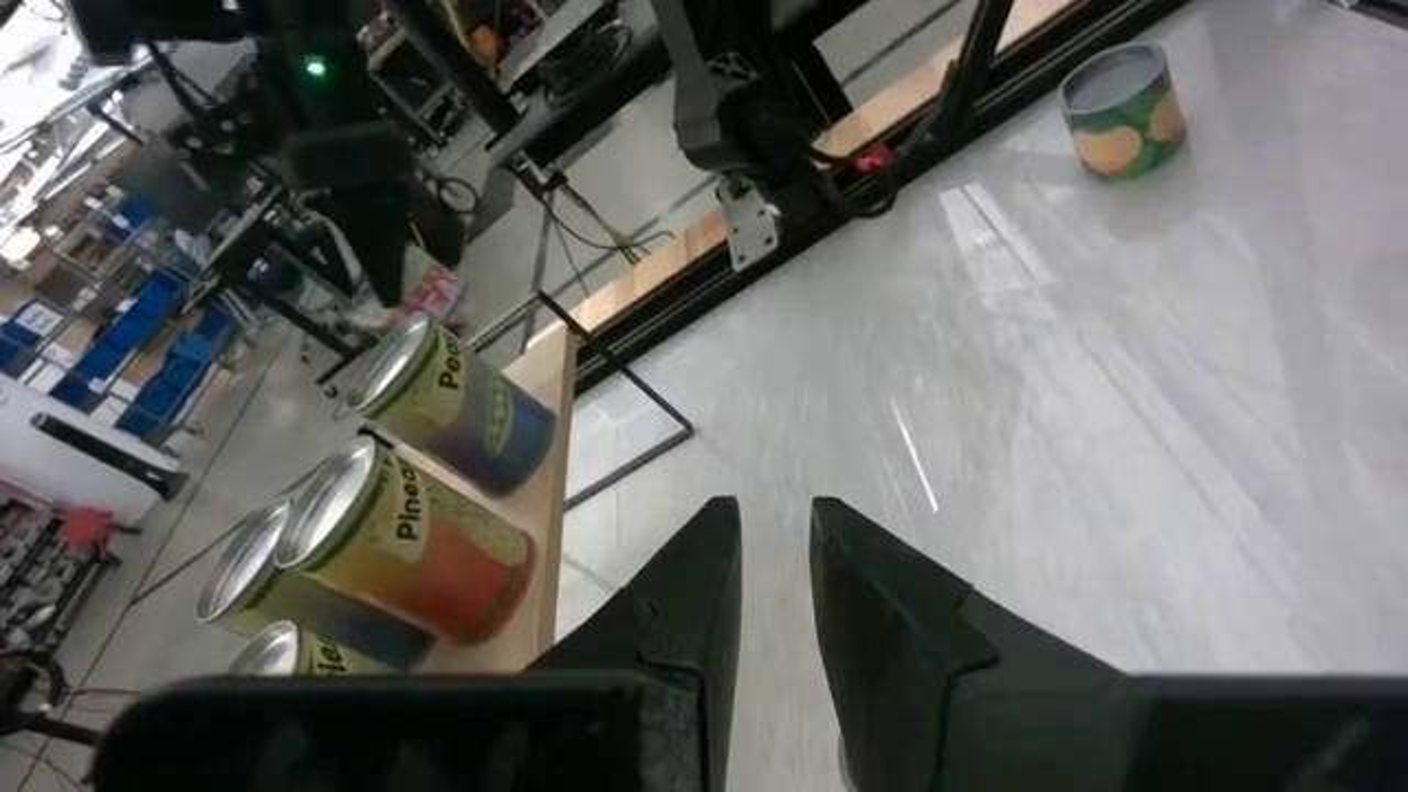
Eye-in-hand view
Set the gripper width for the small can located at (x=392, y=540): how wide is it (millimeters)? 60 mm
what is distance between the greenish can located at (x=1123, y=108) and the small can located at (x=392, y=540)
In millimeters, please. 477 mm
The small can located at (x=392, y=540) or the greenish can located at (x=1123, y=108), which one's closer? the small can
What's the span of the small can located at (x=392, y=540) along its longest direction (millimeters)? 113 mm
